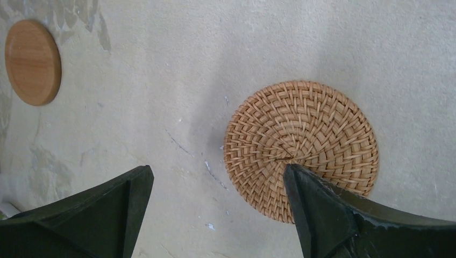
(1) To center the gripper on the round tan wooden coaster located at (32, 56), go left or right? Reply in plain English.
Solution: The round tan wooden coaster located at (32, 56)? left.
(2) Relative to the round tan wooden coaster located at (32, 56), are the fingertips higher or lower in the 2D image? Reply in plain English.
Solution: The fingertips are lower in the 2D image.
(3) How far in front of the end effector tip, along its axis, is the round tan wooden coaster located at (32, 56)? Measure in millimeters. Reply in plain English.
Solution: Around 142mm to go.
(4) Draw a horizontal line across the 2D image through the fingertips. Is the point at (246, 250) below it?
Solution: Yes.
